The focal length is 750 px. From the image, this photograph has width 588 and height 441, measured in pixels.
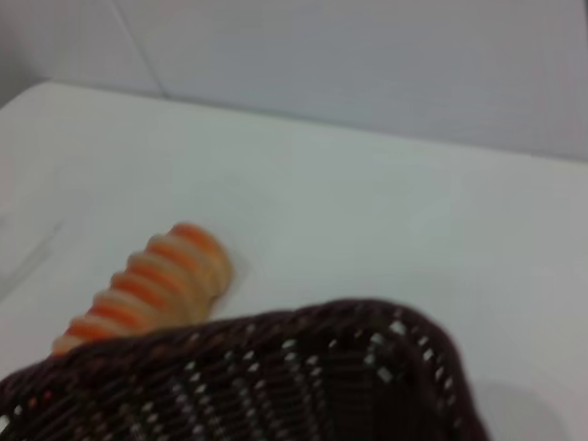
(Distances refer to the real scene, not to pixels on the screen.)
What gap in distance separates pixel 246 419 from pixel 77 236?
0.946 feet

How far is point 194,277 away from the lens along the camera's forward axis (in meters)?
0.413

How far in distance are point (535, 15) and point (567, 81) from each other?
0.042 meters

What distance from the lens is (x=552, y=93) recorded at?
0.408 metres

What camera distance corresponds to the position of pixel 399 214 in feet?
1.476

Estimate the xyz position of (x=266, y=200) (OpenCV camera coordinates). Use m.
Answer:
(-0.018, -0.013, 0.506)

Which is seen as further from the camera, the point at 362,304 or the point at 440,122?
the point at 440,122

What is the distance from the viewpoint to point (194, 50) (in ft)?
1.912

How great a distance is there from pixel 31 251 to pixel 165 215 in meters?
0.108

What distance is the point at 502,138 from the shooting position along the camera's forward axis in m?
0.454

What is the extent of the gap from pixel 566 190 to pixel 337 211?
13.5 cm

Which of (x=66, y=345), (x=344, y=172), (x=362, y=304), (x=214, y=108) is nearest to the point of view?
(x=362, y=304)

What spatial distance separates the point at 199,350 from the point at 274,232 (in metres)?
0.195

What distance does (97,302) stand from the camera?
1.348 ft

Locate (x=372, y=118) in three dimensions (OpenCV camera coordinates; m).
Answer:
(0.054, -0.070, 0.514)

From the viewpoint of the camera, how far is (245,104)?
599mm

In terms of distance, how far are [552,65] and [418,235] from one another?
0.380 ft

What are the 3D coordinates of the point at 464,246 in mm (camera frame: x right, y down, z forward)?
(93, 14, 411)

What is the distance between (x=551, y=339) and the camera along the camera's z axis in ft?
1.145

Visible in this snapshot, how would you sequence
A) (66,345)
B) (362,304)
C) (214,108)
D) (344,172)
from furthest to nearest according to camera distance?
(214,108)
(344,172)
(66,345)
(362,304)

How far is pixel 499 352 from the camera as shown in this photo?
35.3 centimetres

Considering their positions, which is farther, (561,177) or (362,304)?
(561,177)
